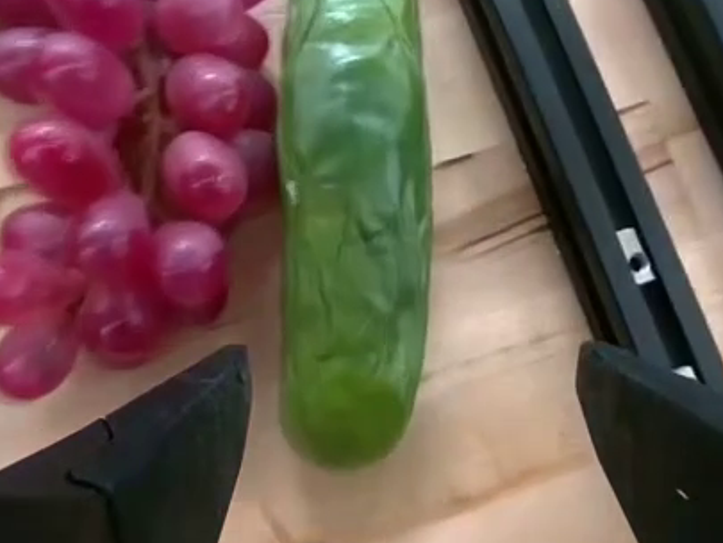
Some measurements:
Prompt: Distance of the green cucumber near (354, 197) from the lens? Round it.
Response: Maybe 0.13m.

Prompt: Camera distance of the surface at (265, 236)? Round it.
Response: 0.16m, roughly.

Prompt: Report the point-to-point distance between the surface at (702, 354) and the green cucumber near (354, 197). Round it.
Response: Roughly 0.09m in a straight line.

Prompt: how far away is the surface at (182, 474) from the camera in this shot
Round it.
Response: It's 0.08m away.

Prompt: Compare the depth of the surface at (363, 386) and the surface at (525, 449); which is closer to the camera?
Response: The surface at (363, 386) is closer.

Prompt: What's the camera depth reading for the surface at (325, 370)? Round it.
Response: Roughly 0.12m.

